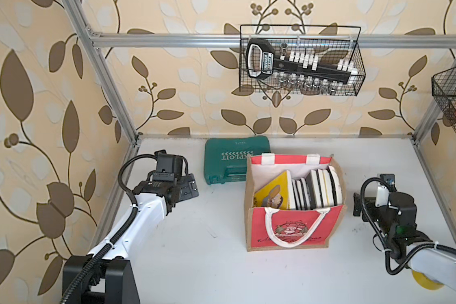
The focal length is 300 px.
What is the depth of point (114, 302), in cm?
42.7
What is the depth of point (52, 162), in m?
0.79
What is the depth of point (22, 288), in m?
0.71
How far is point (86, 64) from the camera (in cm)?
94.5
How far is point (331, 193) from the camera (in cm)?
81.7
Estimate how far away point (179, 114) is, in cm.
117.4
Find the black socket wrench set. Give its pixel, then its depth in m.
(296, 71), 0.866 m
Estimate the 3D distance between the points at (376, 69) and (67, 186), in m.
1.04
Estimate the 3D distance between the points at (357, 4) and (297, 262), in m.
0.77
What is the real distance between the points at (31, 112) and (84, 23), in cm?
34.3
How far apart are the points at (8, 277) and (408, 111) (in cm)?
131.8
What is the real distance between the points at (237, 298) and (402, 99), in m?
0.98
